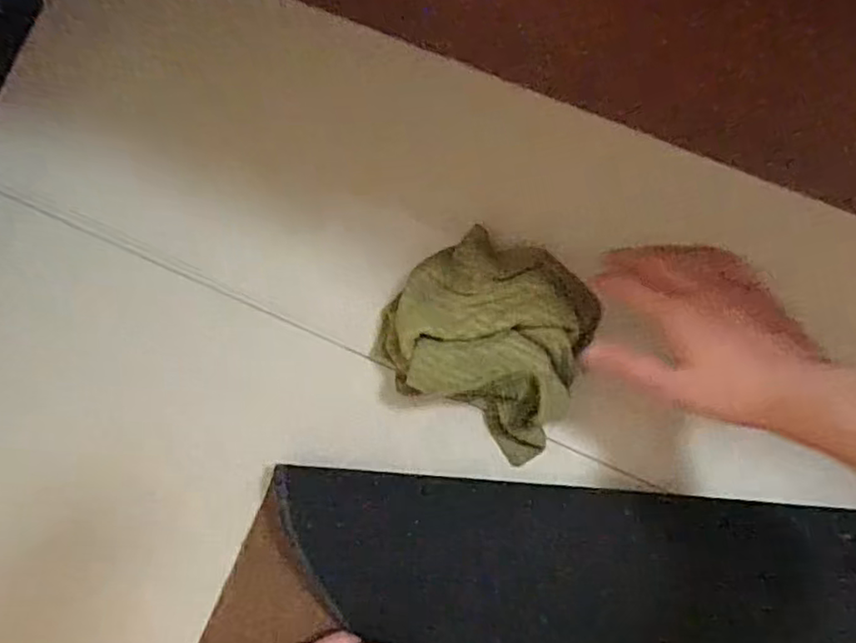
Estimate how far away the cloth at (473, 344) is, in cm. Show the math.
Endpoints: (389, 301), (564, 413)
True size ≈ 14.9 cm
Size in pixels = sqrt((564 - 389)^2 + (413 - 301)^2) = 208 px
Focal length ≈ 650 px
Distance from the camera = focal length * true size / size in pixels = 650 * 14.9 / 208 = 46.6 cm
